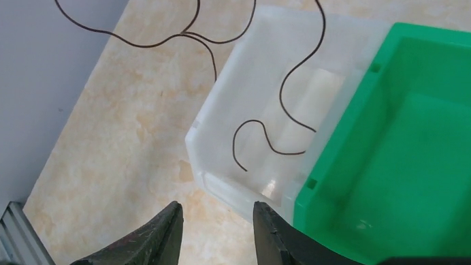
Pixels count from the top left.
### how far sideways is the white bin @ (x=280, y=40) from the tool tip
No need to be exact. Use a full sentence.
Laterally, the white bin @ (x=280, y=40) lies away from the gripper tips by 2 in to the right.

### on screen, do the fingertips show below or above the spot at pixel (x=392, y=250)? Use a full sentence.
In the photo, the fingertips are above the spot at pixel (x=392, y=250).

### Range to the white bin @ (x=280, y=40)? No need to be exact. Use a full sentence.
The white bin @ (x=280, y=40) sits 11 in from the camera.

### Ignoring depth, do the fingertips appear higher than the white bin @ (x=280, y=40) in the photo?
No.

